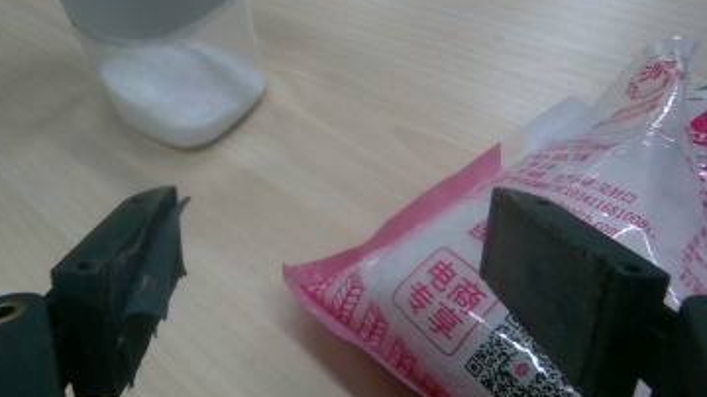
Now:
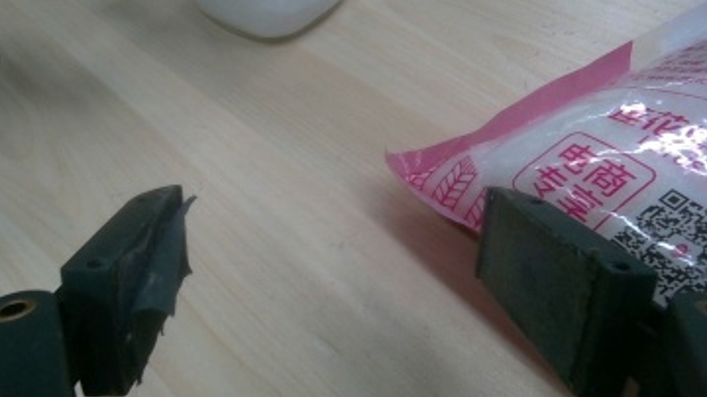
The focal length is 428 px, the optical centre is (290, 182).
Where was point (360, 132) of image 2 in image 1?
[273, 238]
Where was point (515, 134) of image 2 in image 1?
[395, 247]
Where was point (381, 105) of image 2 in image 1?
[293, 207]
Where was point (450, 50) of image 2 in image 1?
[357, 146]
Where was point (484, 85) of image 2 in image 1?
[387, 180]
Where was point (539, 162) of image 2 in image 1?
[412, 278]
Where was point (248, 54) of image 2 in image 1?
[170, 163]
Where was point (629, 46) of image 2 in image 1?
[498, 148]
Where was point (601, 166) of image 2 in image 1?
[460, 284]
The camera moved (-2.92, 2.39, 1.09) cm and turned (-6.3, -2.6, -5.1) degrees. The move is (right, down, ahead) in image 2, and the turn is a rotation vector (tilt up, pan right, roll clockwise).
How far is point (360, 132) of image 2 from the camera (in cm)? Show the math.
Match in image 1: (273, 238)
Lens distortion: small
Corrected for the turn = (273, 238) rotated by (6.3, 2.6, 5.1) degrees = (290, 190)
Parallax in x = 290 − 360 = -70 px
Pixels from centre = 290 − 290 = 0 px
Depth = (focal length × move right − pixels from centre × move ahead) ÷ parallax = (428 × (-2.92) − 0 × 1.09) ÷ (-70) = (-1249.76 − 0) ÷ (-70) = -1249.76 ÷ (-70) = 17.9 cm
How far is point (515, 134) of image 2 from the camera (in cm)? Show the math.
Match in image 1: (395, 247)
Lens distortion: small
Corrected for the turn = (395, 247) rotated by (6.3, 2.6, 5.1) degrees = (410, 210)
Parallax in x = 410 − 515 = -105 px
Pixels from centre = 410 − 290 = 120 px
Depth = (focal length × move right − pixels from centre × move ahead) ÷ parallax = (428 × (-2.92) − 120 × 1.09) ÷ (-105) = (-1249.76 − 130.8) ÷ (-105) = -1380.56 ÷ (-105) = 13.1 cm
